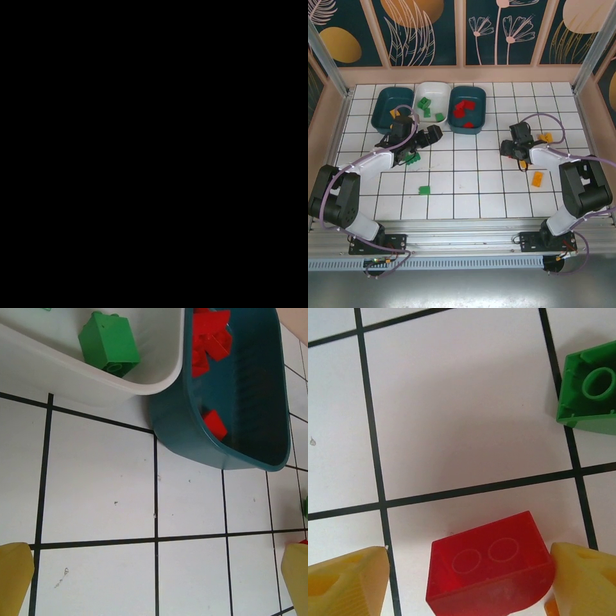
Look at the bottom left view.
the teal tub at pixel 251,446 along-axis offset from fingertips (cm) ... 21
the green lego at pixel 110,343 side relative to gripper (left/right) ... left
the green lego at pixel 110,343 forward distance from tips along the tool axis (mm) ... 143
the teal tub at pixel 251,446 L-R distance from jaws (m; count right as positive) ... 0.12
